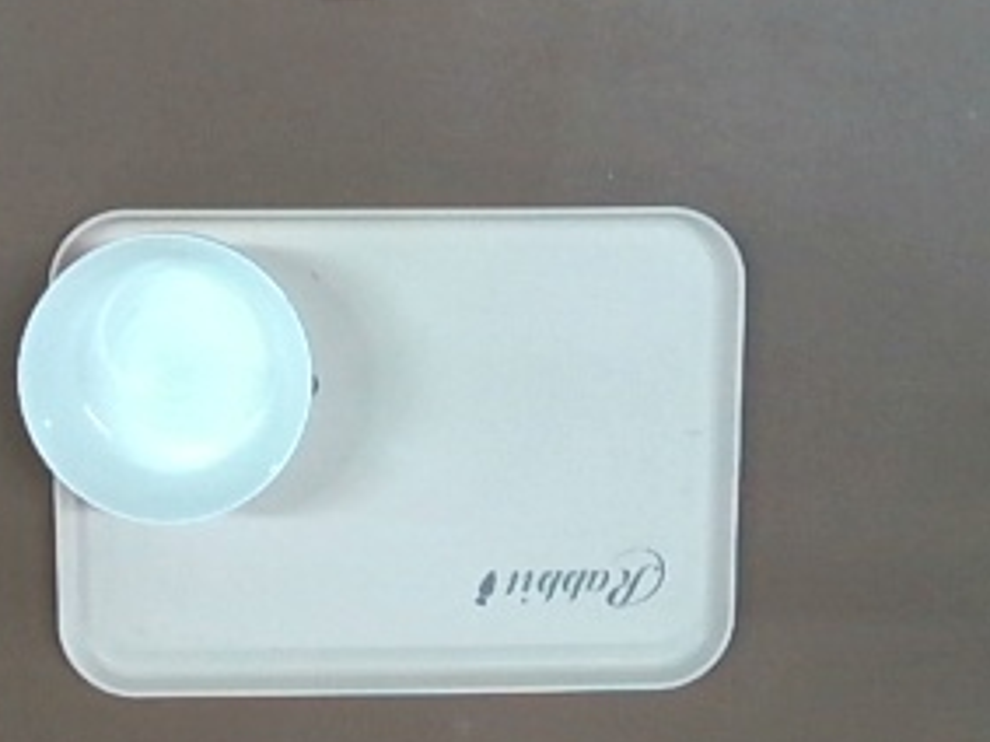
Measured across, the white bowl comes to 12.0cm.
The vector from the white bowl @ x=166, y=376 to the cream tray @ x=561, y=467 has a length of 18.2cm.
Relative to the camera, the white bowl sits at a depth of 58.7cm.
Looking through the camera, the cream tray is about 61.2cm away.
